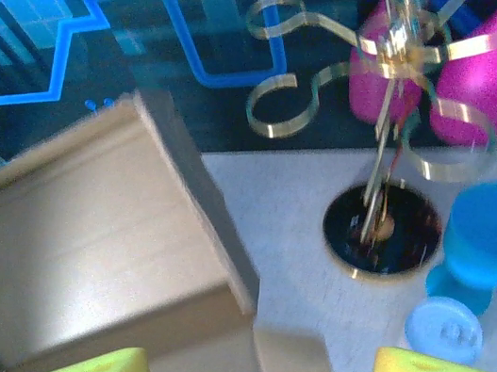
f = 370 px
**quick one: gripper goes right, does it move away from the dark round disc at column 395, row 256?
A. Yes
B. No**
B

**Is the gripper to the right or left of the box at column 99, row 245 in the image?
A. right
B. left**
A

**Does moving the box at column 99, row 245 to where the dark round disc at column 395, row 256 is mean moving it farther from the camera or closer to the camera?
A. farther
B. closer**
A

